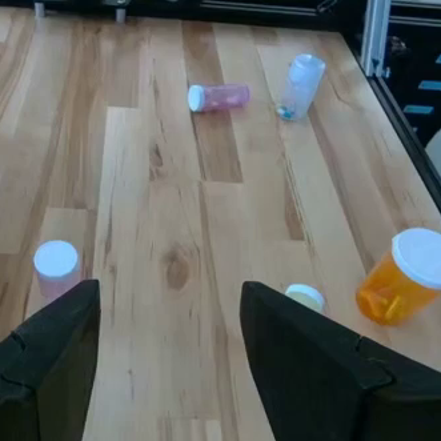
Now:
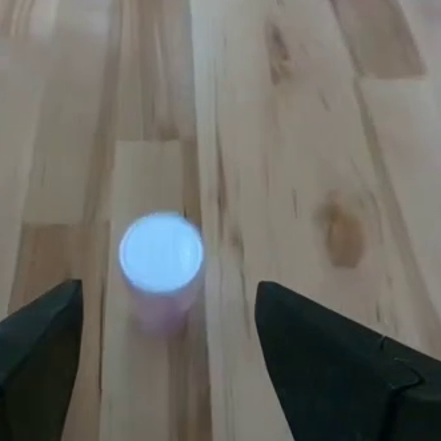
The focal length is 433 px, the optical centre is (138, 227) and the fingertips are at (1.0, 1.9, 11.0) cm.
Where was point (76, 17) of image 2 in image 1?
[30, 127]
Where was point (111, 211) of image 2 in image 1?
[37, 249]
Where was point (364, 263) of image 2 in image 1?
[186, 287]
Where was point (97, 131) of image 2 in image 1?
[35, 200]
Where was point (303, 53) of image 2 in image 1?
[171, 163]
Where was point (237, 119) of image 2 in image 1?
[124, 199]
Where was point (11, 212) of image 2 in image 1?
out of view
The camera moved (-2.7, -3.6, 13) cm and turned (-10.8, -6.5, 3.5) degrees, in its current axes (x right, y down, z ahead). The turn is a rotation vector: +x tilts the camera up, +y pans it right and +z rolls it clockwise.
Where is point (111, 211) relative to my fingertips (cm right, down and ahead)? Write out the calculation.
Match in image 1: (37, 249)
Lens distortion: small
With the camera's turn undone = (37, 249) rotated by (10.8, 6.5, -3.5) degrees = (86, 172)
Parallax in y = 172 − 211 = -39 px
Pixels from centre = 172 − 227 = -55 px
Depth = (focal length × move down − pixels from centre × move ahead) ÷ parallax = (433 × (-3.6) − (-55) × 13) ÷ (-39) = (-1558.8 − (-715)) ÷ (-39) = -843.8 ÷ (-39) = 21.6 cm
Right of the camera = (x − centre x) × depth ÷ focal length = (111 − 138) × 21.6 ÷ 433 = -1.3 cm
Down from the camera = (y − centre y) × depth ÷ focal length = (211 − 227) × 21.6 ÷ 433 = -0.8 cm
Offset = (right, down, depth) − fingertips = (-1.3, -0.8, 21.6) − (1.0, 1.9, 11.0) = (-2.3, -2.7, 10.6) cm
Would closing now pinch that exact spot? no
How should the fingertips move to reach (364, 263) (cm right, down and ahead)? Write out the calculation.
Match in image 1: (186, 287)
Lens distortion: small
With the camera's turn undone = (186, 287) rotated by (10.8, 6.5, -3.5) degrees = (237, 201)
Parallax in x = 237 − 364 = -127 px
Pixels from centre = 237 − 138 = 99 px
Depth = (focal length × move right − pixels from centre × move ahead) ÷ parallax = (433 × (-2.7) − 99 × 13) ÷ (-127) = (-1169.1 − 1287) ÷ (-127) = -2456.1 ÷ (-127) = 19.3 cm
Right of the camera = (x − centre x) × depth ÷ focal length = (364 − 138) × 19.3 ÷ 433 = 10.1 cm
Down from the camera = (y − centre y) × depth ÷ focal length = (263 − 227) × 19.3 ÷ 433 = 1.6 cm
Offset = (right, down, depth) − fingertips = (10.1, 1.6, 19.3) − (1.0, 1.9, 11.0) = (9.1, -0.3, 8.3) cm
Would closing now pinch that exact spot? no
